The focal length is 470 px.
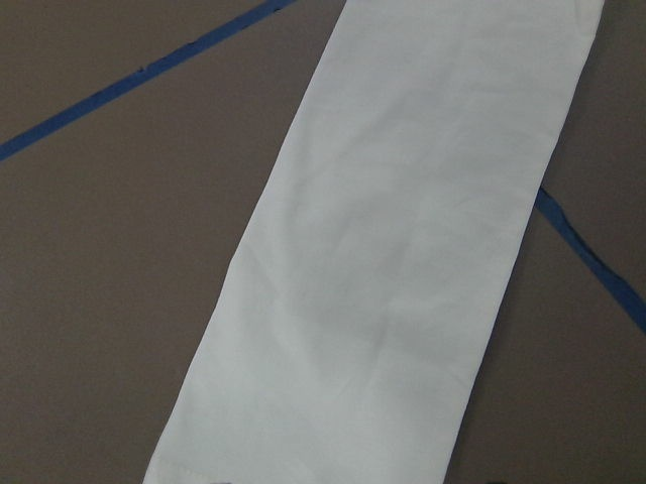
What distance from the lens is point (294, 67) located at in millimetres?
267

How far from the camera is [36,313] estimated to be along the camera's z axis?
9.13 inches

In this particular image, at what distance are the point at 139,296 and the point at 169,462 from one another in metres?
0.08

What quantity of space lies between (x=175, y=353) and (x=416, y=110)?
0.572 feet

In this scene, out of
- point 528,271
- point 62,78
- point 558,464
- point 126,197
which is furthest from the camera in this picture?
point 62,78

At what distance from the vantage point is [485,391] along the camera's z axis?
0.21 m

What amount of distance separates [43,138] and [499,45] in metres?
0.26

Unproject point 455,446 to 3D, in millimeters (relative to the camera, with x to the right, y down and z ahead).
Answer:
(57, 87, 203)

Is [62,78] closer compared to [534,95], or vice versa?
[534,95]

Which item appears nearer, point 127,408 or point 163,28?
point 127,408

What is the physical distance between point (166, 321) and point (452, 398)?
0.452 ft

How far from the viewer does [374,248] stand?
0.751 ft

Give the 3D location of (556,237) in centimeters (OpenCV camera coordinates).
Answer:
(11.3, -0.4, 22.7)

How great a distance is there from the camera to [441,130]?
246 mm

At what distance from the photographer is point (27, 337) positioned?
0.23m

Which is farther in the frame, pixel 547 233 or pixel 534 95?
pixel 534 95

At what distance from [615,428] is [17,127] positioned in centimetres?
33.8

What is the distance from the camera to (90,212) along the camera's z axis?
0.810 ft

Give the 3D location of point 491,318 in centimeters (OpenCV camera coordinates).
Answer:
(7.7, 3.4, 21.5)

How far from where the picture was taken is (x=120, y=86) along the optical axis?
27.0 cm

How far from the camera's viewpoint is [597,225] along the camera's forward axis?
22.7cm

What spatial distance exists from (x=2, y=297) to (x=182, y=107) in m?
0.14

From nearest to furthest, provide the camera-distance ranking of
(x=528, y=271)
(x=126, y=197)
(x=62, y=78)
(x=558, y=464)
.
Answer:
(x=558, y=464)
(x=528, y=271)
(x=126, y=197)
(x=62, y=78)
